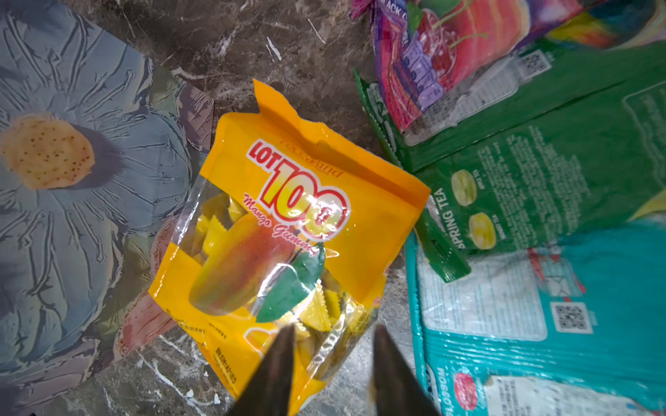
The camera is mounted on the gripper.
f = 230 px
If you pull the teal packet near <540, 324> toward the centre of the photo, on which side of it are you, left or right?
Left.

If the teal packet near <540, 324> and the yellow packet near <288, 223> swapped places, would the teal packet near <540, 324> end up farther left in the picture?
Yes.

